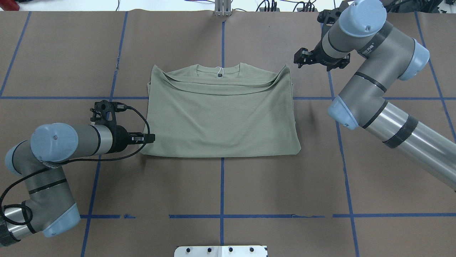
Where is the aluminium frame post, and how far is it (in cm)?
(222, 8), 99.1 cm
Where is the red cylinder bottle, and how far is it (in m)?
(6, 5), 1.122 m
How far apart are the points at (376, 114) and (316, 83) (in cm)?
43.6
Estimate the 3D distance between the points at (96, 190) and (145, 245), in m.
0.233
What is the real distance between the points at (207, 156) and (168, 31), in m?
0.542
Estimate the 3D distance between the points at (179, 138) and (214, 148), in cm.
12.5
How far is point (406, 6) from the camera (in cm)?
114.2
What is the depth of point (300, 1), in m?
1.193
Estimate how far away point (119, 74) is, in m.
0.931
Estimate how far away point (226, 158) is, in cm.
81.8
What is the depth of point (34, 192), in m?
0.533
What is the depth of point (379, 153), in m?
0.828
